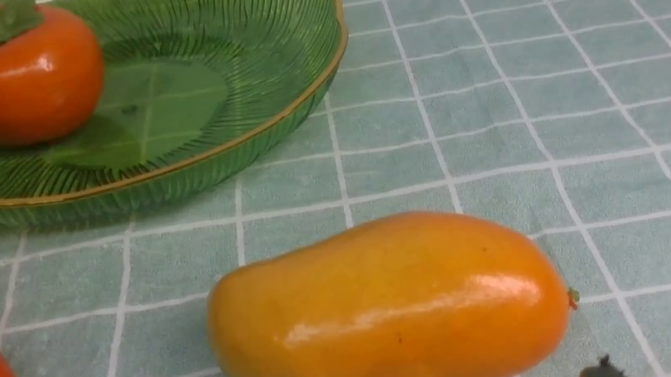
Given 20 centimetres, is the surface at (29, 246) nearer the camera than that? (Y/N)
N
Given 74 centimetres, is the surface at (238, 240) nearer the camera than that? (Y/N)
Y
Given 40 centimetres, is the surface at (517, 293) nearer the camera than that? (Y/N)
Y
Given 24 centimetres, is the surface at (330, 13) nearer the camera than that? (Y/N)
N
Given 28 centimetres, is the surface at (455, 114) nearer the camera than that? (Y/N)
N
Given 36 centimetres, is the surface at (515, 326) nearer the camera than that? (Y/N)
Y
